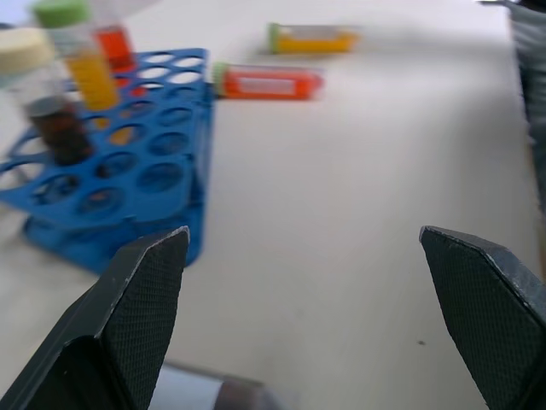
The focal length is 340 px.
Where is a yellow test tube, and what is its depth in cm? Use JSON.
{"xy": [287, 38], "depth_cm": 43.2}
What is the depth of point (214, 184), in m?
0.266
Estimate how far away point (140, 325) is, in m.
0.068
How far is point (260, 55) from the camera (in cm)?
43.8
